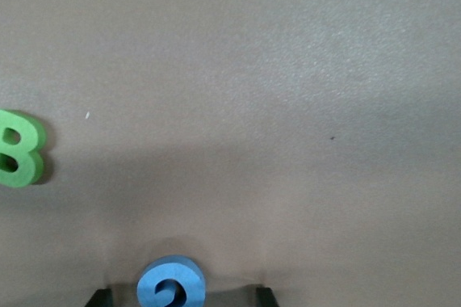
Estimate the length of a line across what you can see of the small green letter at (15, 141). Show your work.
True size ≈ 3.2 cm
Opposite edges: (5, 184), (23, 114)
Apparent size = √((23 − 5)² + (184 − 114)²) = 72 px
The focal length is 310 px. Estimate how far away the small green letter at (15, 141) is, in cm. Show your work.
Distance from the camera = focal length × true size / apparent size = 310 × 3.2 / 72 = 13.8 cm
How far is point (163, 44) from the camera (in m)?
0.132
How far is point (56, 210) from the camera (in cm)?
14.6
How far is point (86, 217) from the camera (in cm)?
14.6
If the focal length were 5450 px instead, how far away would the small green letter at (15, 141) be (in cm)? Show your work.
Distance from the camera = focal length × true size / apparent size = 5450 × 3.2 / 72 = 242.2 cm
